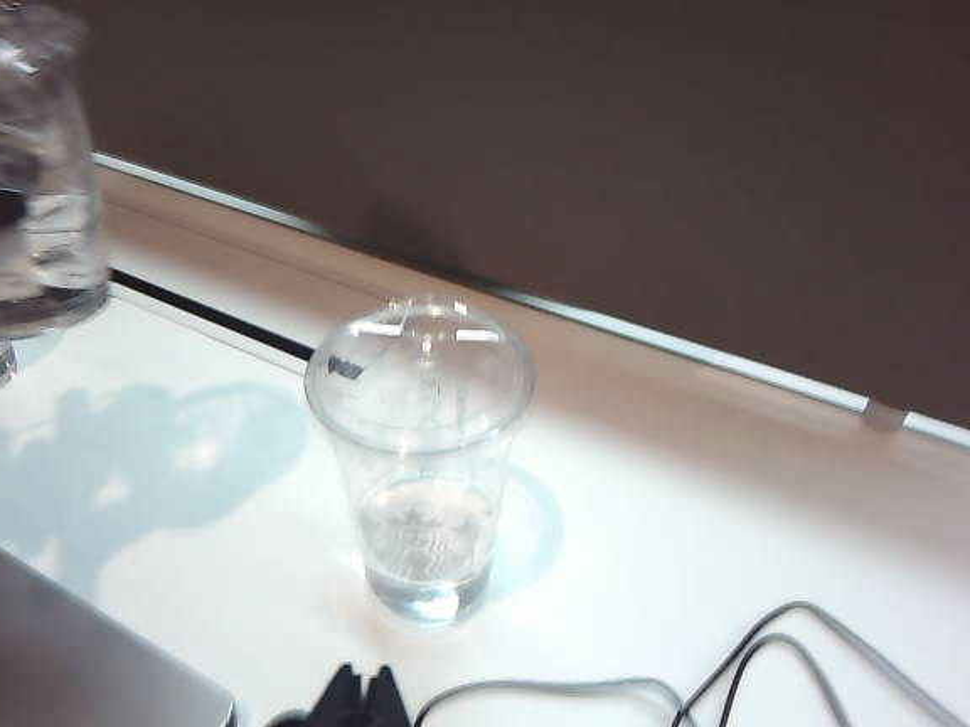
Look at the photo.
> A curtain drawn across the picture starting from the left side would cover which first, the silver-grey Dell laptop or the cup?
The silver-grey Dell laptop
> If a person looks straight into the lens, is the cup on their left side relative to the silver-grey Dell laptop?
Yes
